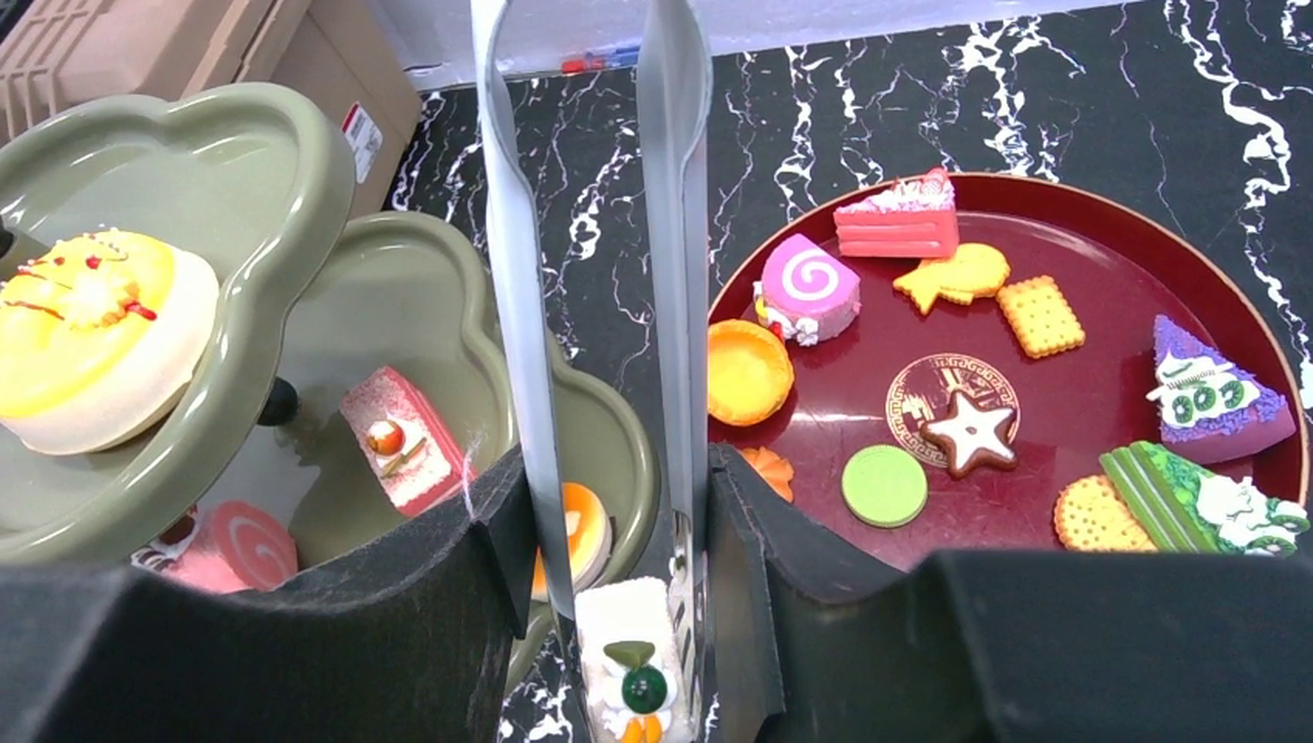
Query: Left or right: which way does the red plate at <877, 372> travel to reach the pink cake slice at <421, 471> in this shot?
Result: Left.
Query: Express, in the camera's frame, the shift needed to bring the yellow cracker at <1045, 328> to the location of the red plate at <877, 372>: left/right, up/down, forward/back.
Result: Left 88 mm / down 24 mm / forward 24 mm.
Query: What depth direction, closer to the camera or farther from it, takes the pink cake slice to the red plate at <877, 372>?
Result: Farther.
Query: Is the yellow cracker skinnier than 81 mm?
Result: Yes.
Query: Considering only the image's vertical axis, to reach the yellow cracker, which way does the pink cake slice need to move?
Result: Up.
